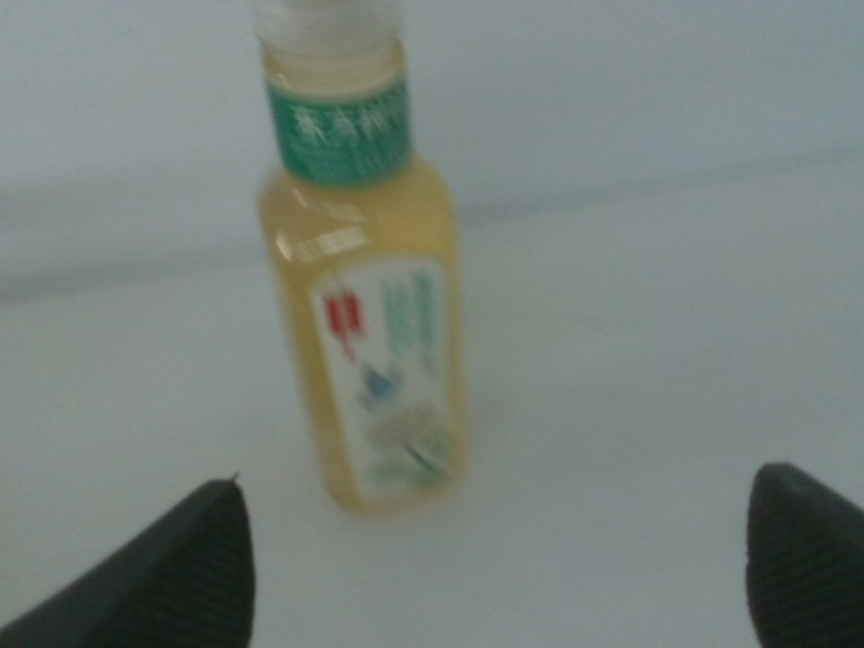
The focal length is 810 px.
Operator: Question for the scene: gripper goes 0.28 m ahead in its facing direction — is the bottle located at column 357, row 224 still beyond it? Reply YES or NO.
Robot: NO.
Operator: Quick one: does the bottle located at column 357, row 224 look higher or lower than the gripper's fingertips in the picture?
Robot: Higher.
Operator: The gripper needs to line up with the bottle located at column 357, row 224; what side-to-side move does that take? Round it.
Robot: 4 cm to the left.
